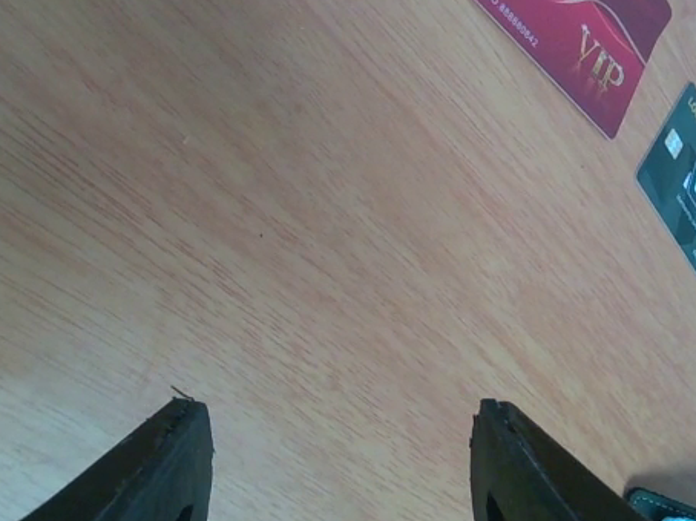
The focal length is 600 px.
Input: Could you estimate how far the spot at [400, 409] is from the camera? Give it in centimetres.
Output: 18.9 cm
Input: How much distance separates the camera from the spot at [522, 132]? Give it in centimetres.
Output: 20.0 cm
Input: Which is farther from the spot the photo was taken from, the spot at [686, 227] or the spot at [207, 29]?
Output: the spot at [686, 227]
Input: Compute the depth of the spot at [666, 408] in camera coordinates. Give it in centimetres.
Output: 26.7 cm
